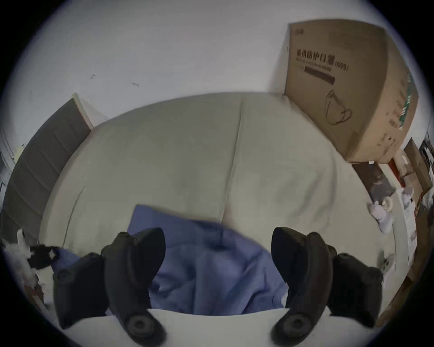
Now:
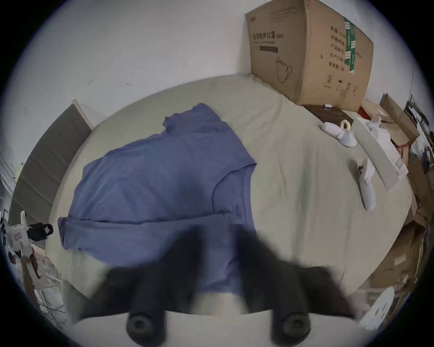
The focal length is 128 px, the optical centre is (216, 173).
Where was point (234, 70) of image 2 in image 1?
[265, 87]
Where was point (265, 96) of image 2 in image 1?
[314, 144]
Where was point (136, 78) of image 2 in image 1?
[144, 79]
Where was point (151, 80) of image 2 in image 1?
[162, 84]
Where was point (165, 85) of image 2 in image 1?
[178, 93]
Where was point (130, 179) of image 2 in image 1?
hidden
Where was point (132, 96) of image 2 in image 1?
[138, 101]
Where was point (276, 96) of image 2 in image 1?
[325, 145]
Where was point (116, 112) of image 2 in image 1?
[117, 117]
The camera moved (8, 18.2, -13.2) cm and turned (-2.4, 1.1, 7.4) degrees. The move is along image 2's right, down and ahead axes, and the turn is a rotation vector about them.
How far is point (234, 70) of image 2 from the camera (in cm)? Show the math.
Match in image 1: (265, 87)
Lens distortion: too large to triangulate
Depth by eye ≈ 74.1 cm
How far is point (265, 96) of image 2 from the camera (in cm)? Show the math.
Match in image 1: (314, 144)
Lens distortion: too large to triangulate
Depth by eye ≈ 45.7 cm
